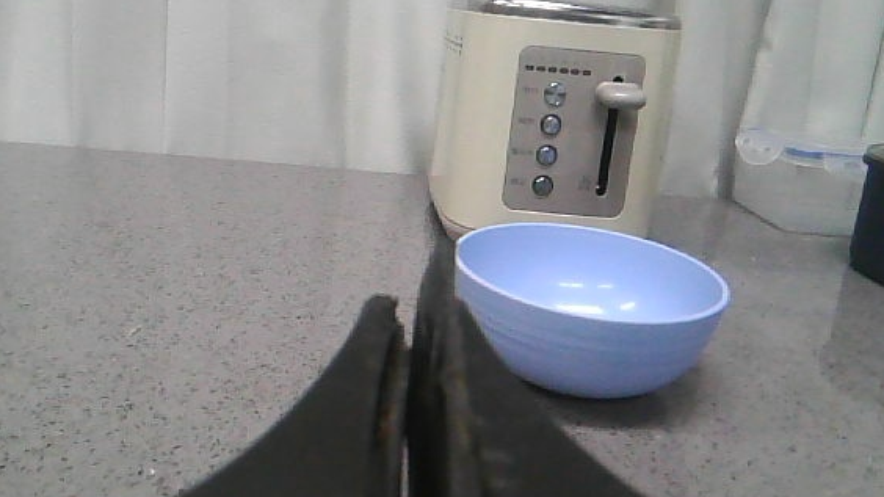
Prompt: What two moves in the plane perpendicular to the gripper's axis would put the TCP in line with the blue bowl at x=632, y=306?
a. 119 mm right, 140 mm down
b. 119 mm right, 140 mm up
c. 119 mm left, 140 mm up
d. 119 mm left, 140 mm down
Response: a

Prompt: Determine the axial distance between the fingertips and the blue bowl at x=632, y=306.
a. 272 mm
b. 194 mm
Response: a

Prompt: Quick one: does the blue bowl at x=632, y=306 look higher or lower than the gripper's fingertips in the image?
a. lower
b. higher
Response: b

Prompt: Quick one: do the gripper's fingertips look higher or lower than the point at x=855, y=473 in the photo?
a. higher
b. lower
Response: a

